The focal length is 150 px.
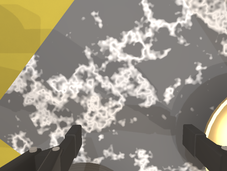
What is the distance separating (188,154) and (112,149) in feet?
0.28

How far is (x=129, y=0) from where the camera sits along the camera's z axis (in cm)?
14.4

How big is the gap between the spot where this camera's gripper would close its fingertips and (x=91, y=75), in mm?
72

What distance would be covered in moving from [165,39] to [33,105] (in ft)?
0.50

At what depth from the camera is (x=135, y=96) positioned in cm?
15.6

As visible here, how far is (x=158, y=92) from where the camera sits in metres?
0.15

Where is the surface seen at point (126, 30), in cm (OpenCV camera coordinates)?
(1.3, -5.4, 14.8)

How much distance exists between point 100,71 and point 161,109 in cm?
7.6

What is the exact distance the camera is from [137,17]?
0.15 metres

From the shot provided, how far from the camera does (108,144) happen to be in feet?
0.54

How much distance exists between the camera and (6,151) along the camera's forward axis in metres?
0.17

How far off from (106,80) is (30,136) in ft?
0.34

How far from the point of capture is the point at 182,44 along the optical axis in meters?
0.15

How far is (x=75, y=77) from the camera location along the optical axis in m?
0.15

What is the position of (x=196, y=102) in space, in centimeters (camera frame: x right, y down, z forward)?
(8.8, 1.8, 15.6)

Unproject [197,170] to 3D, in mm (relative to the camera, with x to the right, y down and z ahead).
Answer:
(94, 94, 166)

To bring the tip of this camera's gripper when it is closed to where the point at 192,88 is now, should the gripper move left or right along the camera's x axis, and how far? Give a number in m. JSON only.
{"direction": "right", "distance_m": 0.064}

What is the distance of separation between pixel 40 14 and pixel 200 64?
16.8 cm

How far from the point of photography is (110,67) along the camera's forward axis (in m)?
0.15

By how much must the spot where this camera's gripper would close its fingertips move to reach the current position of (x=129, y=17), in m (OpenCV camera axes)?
(-0.002, -0.114, 0.002)
